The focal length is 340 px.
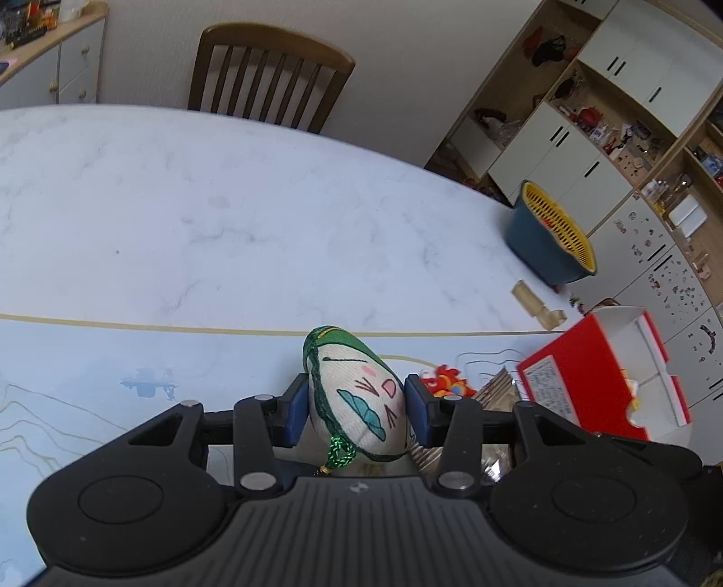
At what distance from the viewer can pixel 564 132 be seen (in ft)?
5.920

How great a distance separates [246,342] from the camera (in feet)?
0.733

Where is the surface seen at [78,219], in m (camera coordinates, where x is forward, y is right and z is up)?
(0.205, -0.234, 0.069)

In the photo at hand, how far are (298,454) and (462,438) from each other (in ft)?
0.477

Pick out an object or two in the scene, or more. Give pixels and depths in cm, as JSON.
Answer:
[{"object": "marble table", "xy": [204, 217], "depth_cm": 26.7}, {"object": "red cardboard box", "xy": [601, 379], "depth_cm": 24.3}]

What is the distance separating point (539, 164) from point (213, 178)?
2403mm

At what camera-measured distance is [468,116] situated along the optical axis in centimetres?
262.8

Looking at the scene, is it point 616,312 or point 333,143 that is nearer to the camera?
point 616,312

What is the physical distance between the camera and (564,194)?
1869 millimetres

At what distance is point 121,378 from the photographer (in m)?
0.168

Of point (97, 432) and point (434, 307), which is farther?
point (434, 307)

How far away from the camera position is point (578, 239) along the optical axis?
0.516 m

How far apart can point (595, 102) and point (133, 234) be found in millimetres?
2964

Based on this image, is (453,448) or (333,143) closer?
(453,448)

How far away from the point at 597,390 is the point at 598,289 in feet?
6.232

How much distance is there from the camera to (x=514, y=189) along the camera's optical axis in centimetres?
225.6

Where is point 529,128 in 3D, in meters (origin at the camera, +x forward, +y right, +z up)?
(2.052, 1.288, 1.292)

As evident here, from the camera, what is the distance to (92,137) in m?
0.255
